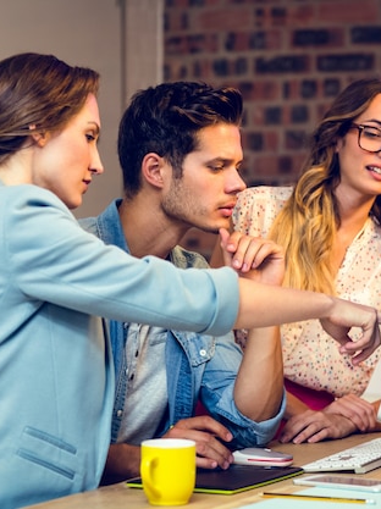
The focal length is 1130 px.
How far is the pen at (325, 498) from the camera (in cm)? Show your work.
Edges: (263, 494), (374, 501)
True span parallel to the image plane ≈ 15.7 cm
Span in pixels = √((374 - 263)² + (501 - 494)²) = 111 px
Depth = focal length × true span / span in pixels = 1130 × 15.7 / 111 = 159.8 cm
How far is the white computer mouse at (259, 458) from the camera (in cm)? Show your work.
Edges: (232, 455), (293, 459)
True span parallel to the image plane ≈ 10.0 cm
Span in pixels = √((293 - 232)² + (459 - 455)²) = 61 px
Depth = focal length × true span / span in pixels = 1130 × 10.0 / 61 = 185.2 cm
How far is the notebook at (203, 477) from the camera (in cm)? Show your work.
Edges: (131, 479), (285, 479)
True span parallel to the image plane ≈ 23.7 cm
Span in pixels = 285 - 131 = 154 px
Depth = focal length × true span / span in pixels = 1130 × 23.7 / 154 = 173.9 cm
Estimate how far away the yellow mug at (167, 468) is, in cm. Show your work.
Edges: (167, 438), (167, 506)
True span parallel to the image plane ≈ 9.3 cm
Span in pixels = 506 - 438 = 68 px
Depth = focal length × true span / span in pixels = 1130 × 9.3 / 68 = 154.5 cm
